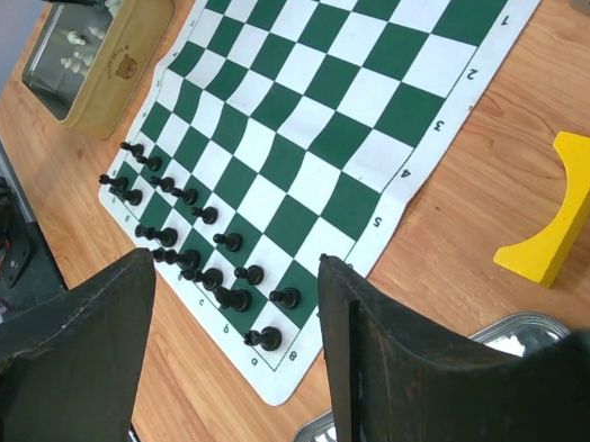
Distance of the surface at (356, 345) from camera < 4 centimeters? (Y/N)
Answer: N.
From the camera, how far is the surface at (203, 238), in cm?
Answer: 42.1 centimeters.
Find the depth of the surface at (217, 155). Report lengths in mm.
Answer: 432 millimeters.
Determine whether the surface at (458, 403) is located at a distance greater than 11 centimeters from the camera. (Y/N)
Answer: N.
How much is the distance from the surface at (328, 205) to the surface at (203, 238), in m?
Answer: 0.128 meters.
